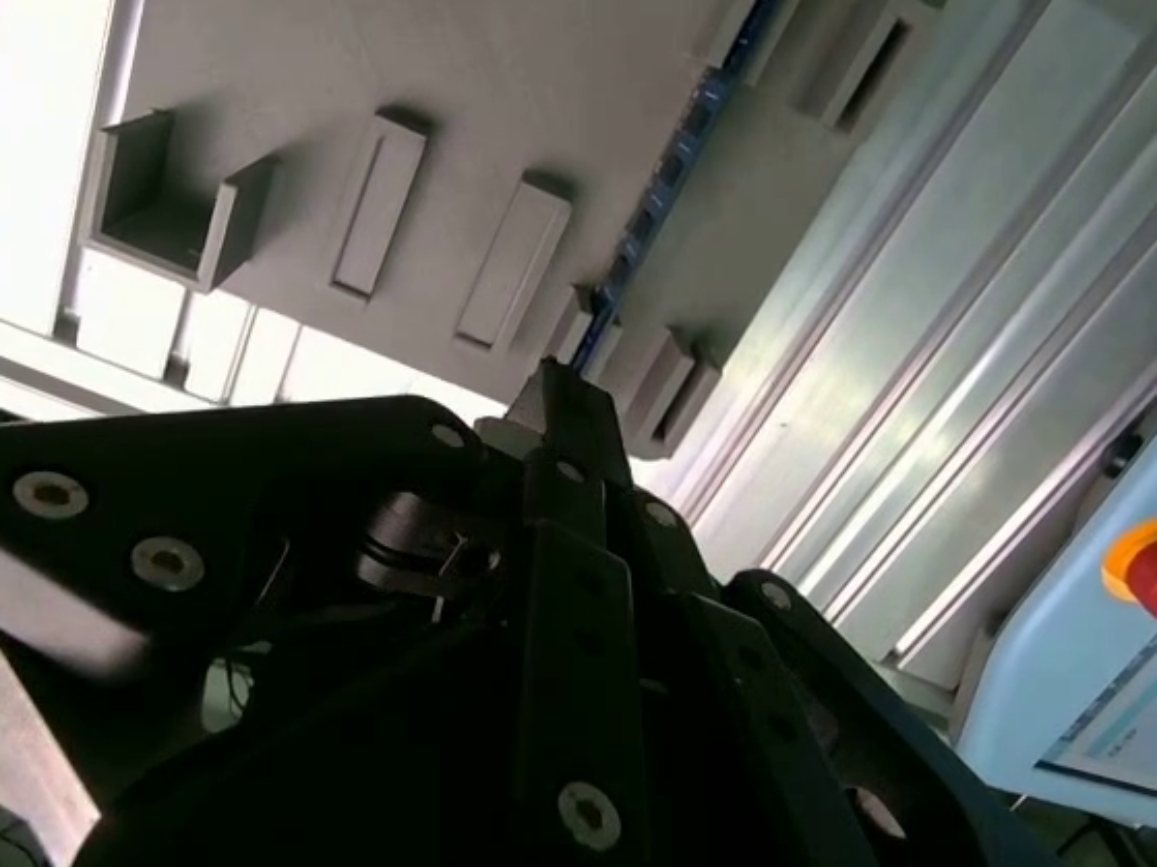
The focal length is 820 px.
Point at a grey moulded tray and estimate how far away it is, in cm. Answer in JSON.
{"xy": [191, 241], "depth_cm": 24.7}
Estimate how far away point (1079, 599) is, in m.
0.295
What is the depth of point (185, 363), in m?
0.294
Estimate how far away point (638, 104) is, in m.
0.241
